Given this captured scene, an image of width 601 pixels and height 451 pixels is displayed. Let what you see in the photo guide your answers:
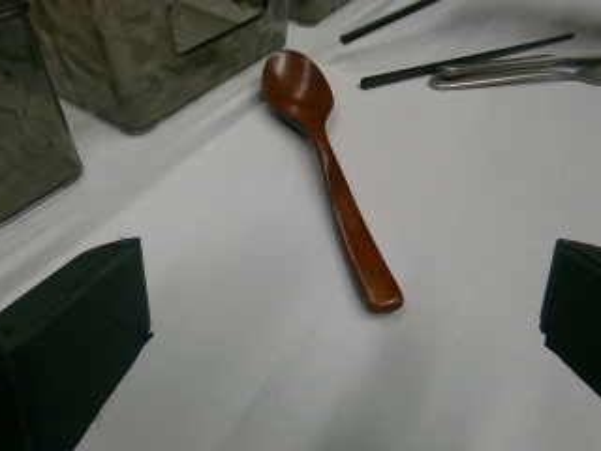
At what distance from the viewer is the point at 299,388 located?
143mm

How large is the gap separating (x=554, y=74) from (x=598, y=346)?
0.314m

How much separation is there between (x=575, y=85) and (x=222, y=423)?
1.114 feet

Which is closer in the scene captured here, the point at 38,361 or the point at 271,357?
the point at 38,361

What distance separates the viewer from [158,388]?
139 millimetres

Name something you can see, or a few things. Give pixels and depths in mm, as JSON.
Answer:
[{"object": "brown wooden spoon", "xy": [329, 160], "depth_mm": 207}, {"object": "metal fork", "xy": [598, 74], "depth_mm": 313}]

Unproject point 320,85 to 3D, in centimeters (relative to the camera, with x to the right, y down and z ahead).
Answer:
(1.2, -8.4, 24.4)

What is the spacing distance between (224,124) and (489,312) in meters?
0.169

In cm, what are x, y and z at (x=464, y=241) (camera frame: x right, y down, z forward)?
(7.9, 0.8, 19.4)

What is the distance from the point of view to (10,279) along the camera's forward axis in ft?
0.527

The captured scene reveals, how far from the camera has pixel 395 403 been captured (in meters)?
0.142

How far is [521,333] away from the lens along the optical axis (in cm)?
16.4

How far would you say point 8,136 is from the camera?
0.527ft

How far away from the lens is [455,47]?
0.330 metres

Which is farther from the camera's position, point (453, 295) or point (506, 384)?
point (453, 295)

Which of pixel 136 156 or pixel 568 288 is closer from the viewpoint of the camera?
pixel 568 288

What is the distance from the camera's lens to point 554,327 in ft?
0.260

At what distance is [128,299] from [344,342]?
3.83 inches
